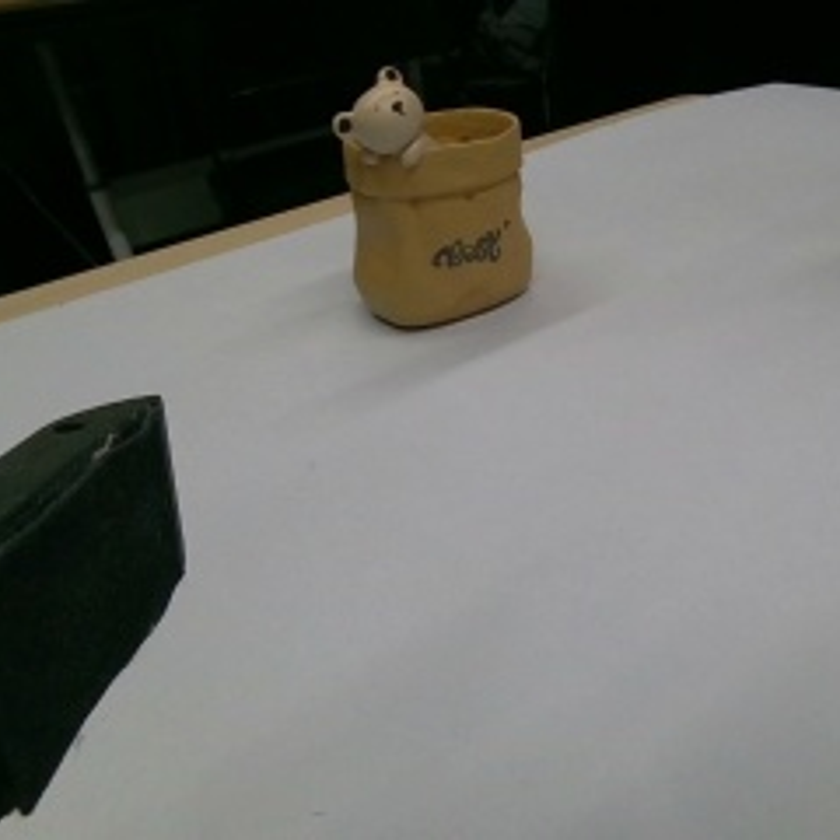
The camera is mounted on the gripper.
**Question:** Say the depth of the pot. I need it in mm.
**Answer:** Approx. 312 millimetres.

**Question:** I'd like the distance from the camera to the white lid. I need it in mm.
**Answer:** I can't answer that: there isn't a white lid in the photo.

